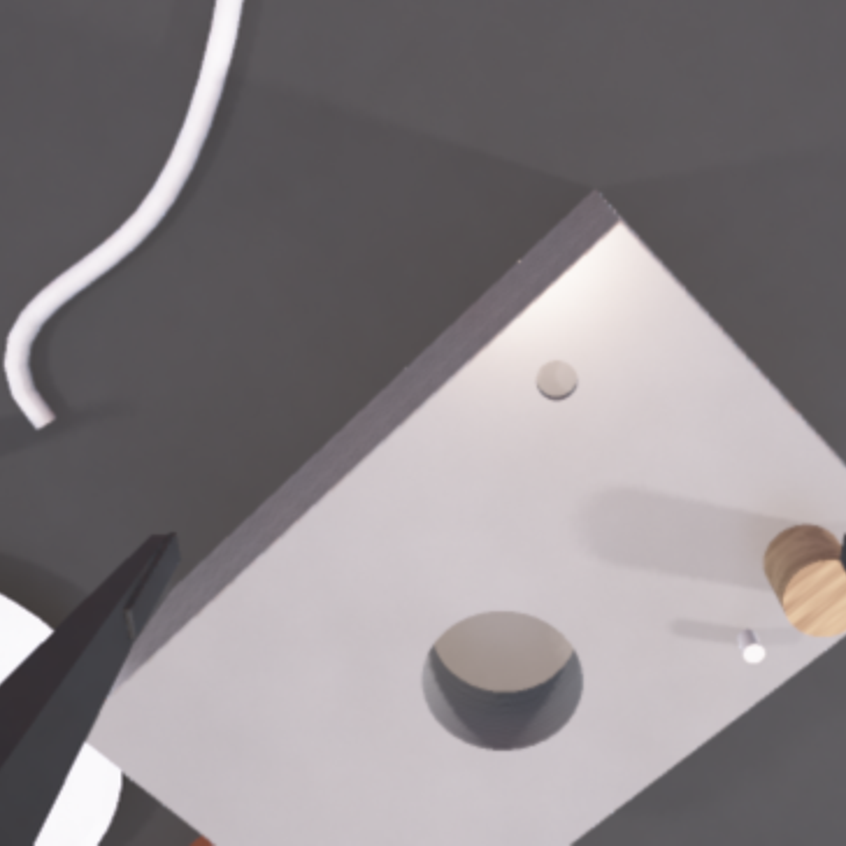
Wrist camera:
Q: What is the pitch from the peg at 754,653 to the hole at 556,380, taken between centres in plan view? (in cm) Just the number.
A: 7.8
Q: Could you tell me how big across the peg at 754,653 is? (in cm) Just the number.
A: 0.5
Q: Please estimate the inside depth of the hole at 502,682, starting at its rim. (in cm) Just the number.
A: 2.5
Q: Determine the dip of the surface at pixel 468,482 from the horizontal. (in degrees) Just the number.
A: 0
